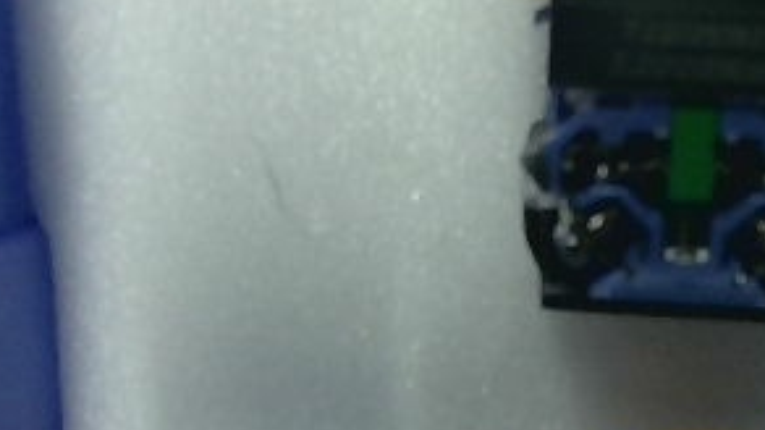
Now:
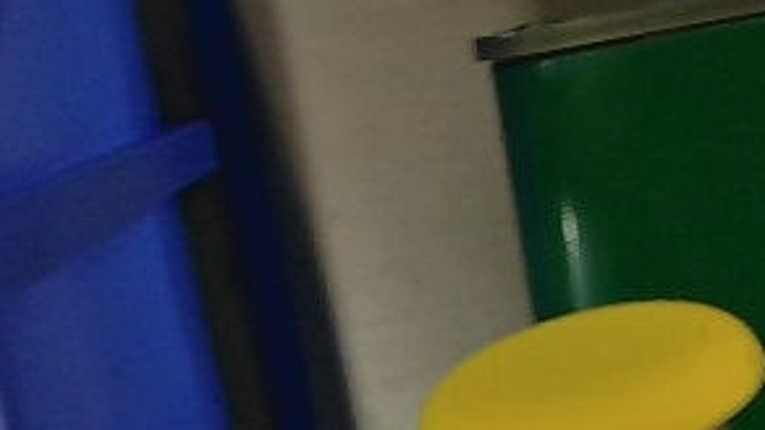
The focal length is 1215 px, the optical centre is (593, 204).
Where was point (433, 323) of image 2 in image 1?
out of view
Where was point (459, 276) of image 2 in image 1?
out of view
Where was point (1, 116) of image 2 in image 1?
out of view
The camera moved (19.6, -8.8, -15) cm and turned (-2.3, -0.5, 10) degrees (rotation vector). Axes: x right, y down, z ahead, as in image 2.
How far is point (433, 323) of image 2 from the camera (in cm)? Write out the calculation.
Same point in image 1: out of view, so can't triangulate
Estimated depth ≈ 33.3 cm
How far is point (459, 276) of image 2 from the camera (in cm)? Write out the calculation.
Same point in image 1: out of view, so can't triangulate
Estimated depth ≈ 33.1 cm
